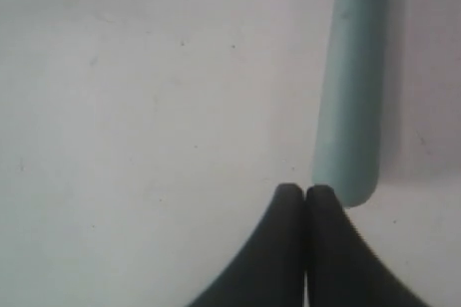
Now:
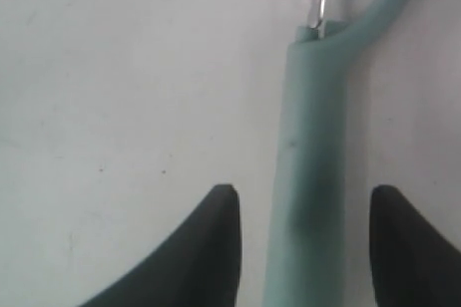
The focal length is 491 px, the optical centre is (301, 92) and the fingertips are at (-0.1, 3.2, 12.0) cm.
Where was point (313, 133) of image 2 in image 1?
[363, 6]
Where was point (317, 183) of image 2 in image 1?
[366, 45]
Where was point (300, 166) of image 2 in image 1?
[351, 34]
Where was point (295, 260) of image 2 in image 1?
[348, 101]
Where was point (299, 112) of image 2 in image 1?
out of view
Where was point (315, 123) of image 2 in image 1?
out of view
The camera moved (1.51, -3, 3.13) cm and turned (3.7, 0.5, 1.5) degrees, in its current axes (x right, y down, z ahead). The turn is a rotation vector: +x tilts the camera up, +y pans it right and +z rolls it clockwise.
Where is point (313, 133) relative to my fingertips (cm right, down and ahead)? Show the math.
In image 1: (363, 6)
Lens distortion: small
With the camera's turn undone = (363, 6) rotated by (-3.7, -0.5, -1.5) degrees = (356, 37)
Shift in y = 37 − 133 = -96 px
Pixels from centre = 37 − 92 = -55 px
Depth = (focal length × move down − pixels from centre × move ahead) ÷ shift = (491 × (-3) − (-55) × 3.13) ÷ (-96) = (-1473 − (-172.15)) ÷ (-96) = -1300.85 ÷ (-96) = 13.6 cm
Right of the camera = (x − centre x) × depth ÷ focal length = (313 − 301) × 13.6 ÷ 491 = 0.3 cm
Down from the camera = (y − centre y) × depth ÷ focal length = (133 − 92) × 13.6 ÷ 491 = 1.1 cm
From the fingertips = (right, down, depth) − fingertips = (0.3, 1.1, 13.6) − (-0.1, 3.2, 12.0) = (0.4, -2.1, 1.6) cm
Between the fingers? no
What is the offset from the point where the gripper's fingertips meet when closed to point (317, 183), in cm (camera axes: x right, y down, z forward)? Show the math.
In image 1: (366, 45)
Lens distortion: small
With the camera's turn undone = (366, 45) rotated by (-3.7, -0.5, -1.5) degrees = (361, 75)
Shift in y = 75 − 183 = -108 px
Pixels from centre = 75 − 92 = -17 px
Depth = (focal length × move down − pixels from centre × move ahead) ÷ shift = (491 × (-3) − (-17) × 3.13) ÷ (-108) = (-1473 − (-53.21)) ÷ (-108) = -1419.79 ÷ (-108) = 13.1 cm
Right of the camera = (x − centre x) × depth ÷ focal length = (317 − 301) × 13.1 ÷ 491 = 0.4 cm
Down from the camera = (y − centre y) × depth ÷ focal length = (183 − 92) × 13.1 ÷ 491 = 2.4 cm
From the fingertips = (right, down, depth) − fingertips = (0.4, 2.4, 13.1) − (-0.1, 3.2, 12.0) = (0.5, -0.8, 1.1) cm
Between the fingers? maybe
